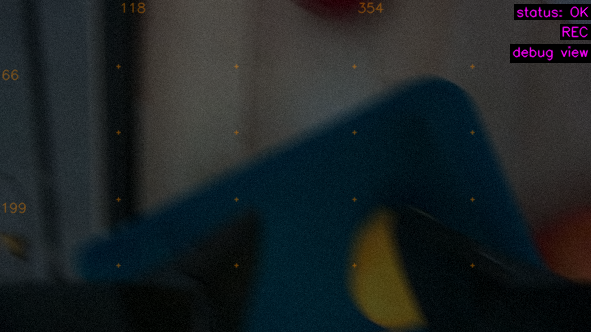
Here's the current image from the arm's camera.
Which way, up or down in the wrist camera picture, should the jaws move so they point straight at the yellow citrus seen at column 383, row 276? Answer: down
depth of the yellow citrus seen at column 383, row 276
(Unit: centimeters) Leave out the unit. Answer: 17.5
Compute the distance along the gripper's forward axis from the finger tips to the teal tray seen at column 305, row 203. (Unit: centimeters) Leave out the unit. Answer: 10.3
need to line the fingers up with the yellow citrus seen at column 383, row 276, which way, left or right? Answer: right
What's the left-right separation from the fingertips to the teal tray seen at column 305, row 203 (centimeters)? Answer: 0.5 to the left
